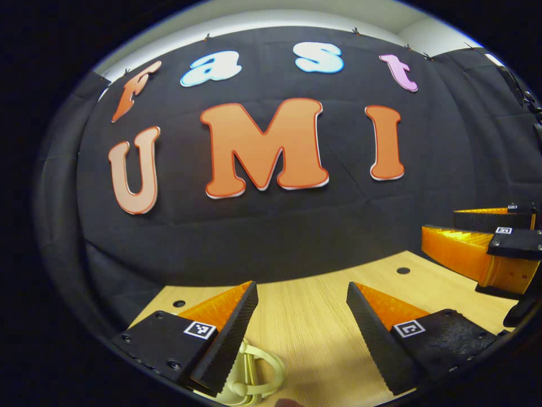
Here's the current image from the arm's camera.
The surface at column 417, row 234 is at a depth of 24.4 in.
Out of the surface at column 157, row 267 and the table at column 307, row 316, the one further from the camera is the surface at column 157, row 267.
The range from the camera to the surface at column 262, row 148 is 20.3 in.
